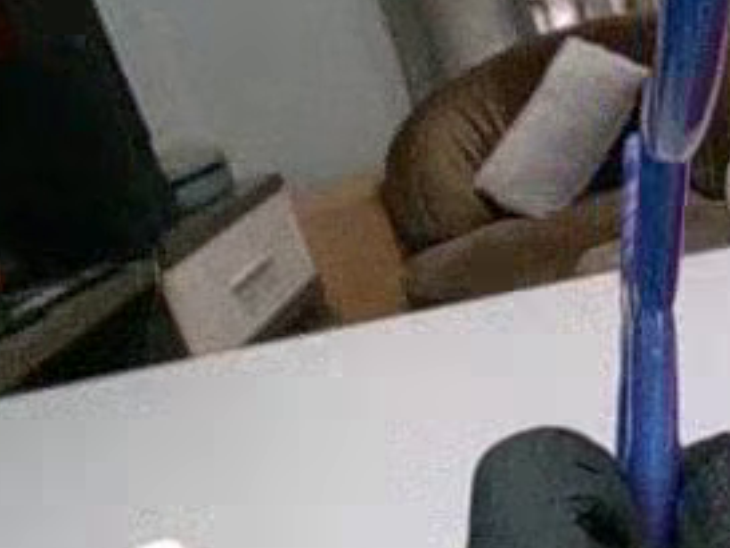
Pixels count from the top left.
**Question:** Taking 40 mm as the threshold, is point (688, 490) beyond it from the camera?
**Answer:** yes

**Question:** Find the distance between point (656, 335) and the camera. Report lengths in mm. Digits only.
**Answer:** 98

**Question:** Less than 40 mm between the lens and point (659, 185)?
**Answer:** no

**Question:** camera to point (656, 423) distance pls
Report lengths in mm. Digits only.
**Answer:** 94

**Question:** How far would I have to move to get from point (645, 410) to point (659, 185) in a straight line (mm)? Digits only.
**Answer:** 20

